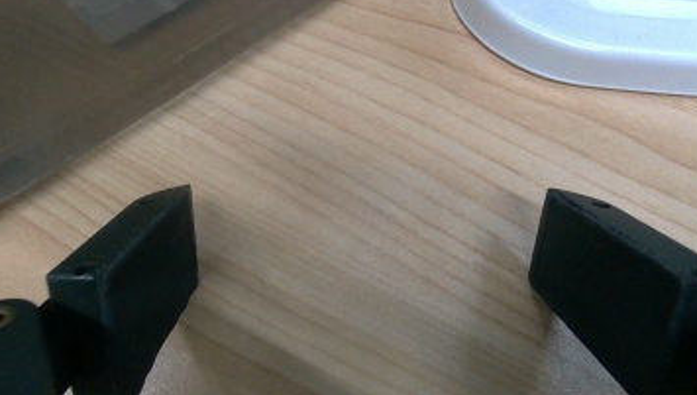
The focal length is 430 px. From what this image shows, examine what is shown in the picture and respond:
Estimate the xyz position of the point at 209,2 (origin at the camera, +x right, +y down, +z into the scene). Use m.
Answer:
(-0.047, -0.066, 0.141)

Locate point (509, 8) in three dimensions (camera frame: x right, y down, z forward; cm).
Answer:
(4.8, -5.7, 13.0)

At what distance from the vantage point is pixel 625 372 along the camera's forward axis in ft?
0.230

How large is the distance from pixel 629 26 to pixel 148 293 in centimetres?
14.8

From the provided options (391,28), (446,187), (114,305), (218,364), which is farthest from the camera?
(391,28)

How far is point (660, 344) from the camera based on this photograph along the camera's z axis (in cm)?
6.4

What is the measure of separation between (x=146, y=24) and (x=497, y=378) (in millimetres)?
141

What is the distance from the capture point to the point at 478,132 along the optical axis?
12.3cm

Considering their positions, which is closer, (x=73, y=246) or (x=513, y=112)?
(x=73, y=246)

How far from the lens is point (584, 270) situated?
0.077 m

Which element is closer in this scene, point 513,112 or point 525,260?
point 525,260

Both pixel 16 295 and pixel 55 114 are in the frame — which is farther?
pixel 55 114

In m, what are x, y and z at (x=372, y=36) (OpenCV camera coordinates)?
(0.007, -0.052, 0.138)

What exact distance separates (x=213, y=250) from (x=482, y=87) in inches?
3.57

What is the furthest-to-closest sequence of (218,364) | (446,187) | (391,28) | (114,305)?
1. (391,28)
2. (446,187)
3. (218,364)
4. (114,305)

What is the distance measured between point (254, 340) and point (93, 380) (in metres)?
0.037

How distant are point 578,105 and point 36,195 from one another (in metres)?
0.153

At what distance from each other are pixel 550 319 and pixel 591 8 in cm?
9.8

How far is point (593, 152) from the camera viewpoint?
121 millimetres

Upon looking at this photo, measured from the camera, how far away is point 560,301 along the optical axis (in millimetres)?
85

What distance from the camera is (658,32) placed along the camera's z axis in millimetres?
130

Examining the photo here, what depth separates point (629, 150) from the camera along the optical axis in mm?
122

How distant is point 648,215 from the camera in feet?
0.372
